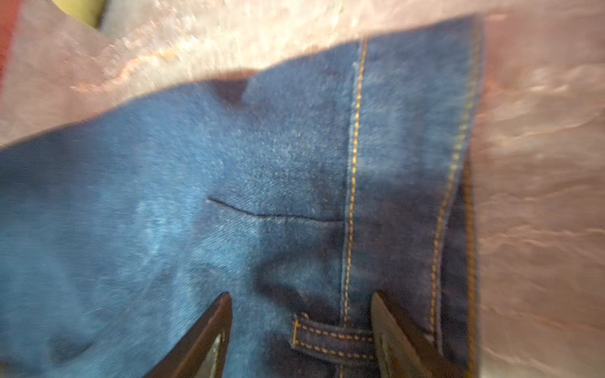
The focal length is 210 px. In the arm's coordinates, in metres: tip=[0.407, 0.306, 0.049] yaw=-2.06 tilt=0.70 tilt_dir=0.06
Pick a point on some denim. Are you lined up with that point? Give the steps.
Denim: pixel (332, 130)
Going straight down, the gripper lands at: (317, 289)
Gap right in the image ≈ 0.012 m
Gap up in the image ≈ 0.079 m
Image right, in the arm's axes = (cos(yaw), sin(yaw)) = (cos(-2.06), sin(-2.06)) = (-0.470, -0.883)
Image up, in the arm's axes = (-sin(yaw), cos(yaw)) = (0.883, -0.470)
Move = gap right × image right + gap up × image up = 0.012 × (-0.470, -0.883) + 0.079 × (0.883, -0.470) = (0.064, -0.048) m
Target = tip + move = (0.407, 0.306) + (0.064, -0.048) = (0.471, 0.258) m
Length of the move = √(0.064² + (-0.048)²) = 0.080 m
Lined up (within 0.02 m)? 0.080 ≥ 0.02, so no
